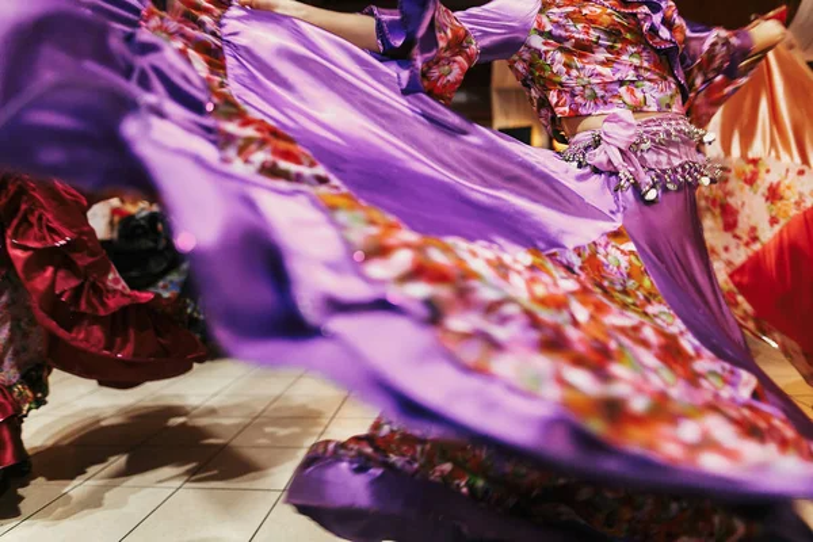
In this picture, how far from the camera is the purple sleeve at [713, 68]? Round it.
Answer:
Maybe 186 centimeters.
